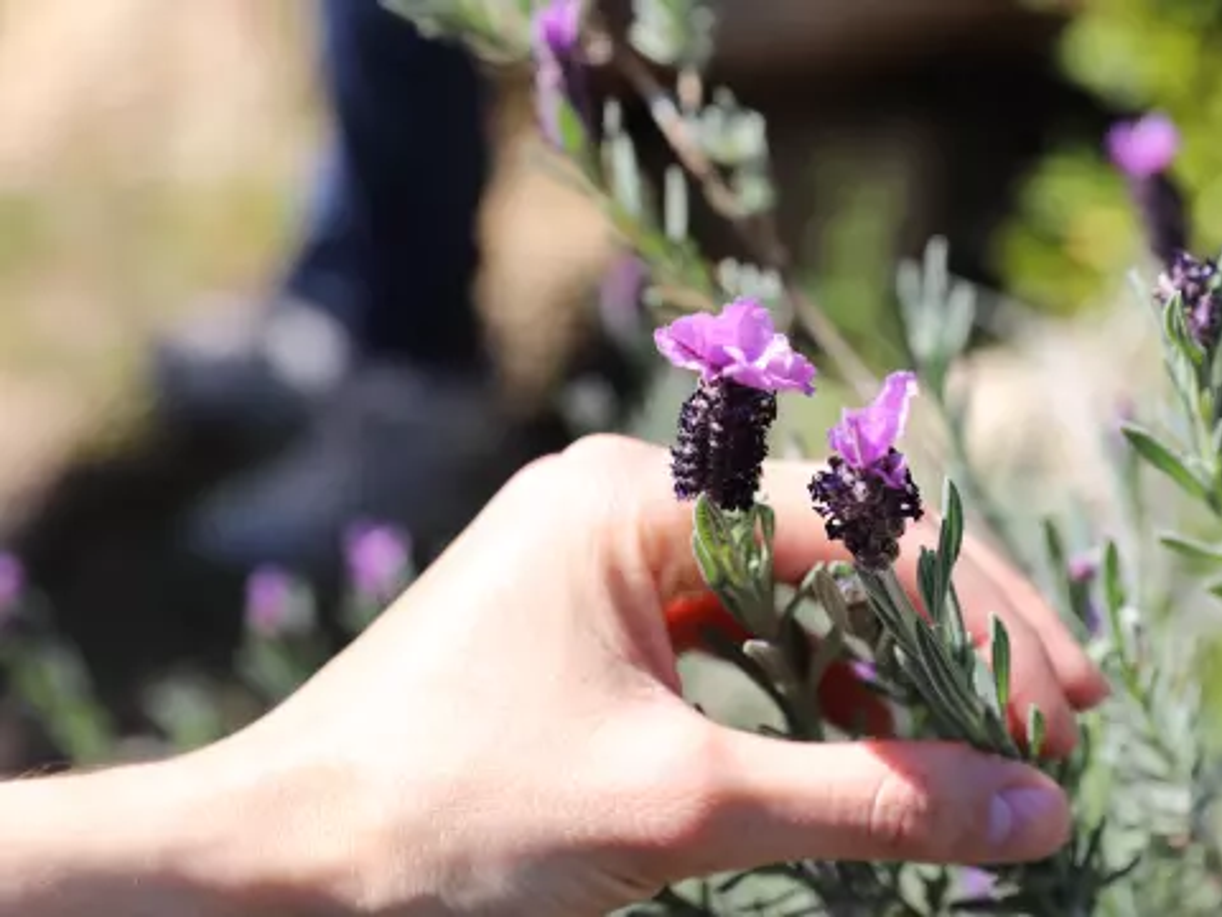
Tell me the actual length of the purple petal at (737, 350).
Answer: Approximately 0.026m.
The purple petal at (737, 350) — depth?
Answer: Close to 0.444m.
